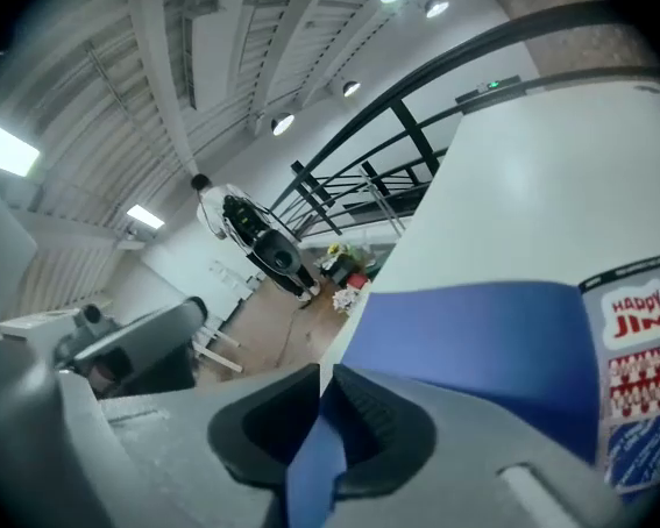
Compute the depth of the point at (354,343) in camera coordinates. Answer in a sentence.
The distance from the camera to the point at (354,343) is 145 millimeters.
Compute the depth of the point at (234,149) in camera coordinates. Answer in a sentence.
The distance from the camera to the point at (234,149) is 3642 millimeters.
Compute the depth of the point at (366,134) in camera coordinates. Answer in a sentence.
The distance from the camera to the point at (366,134) is 4984 millimeters.
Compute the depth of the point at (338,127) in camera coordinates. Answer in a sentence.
The distance from the camera to the point at (338,127) is 4920 millimeters.
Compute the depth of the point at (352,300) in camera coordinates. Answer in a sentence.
The distance from the camera to the point at (352,300) is 1183 millimeters.
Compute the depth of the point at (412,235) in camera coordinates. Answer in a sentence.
The distance from the camera to the point at (412,235) is 192 millimeters.
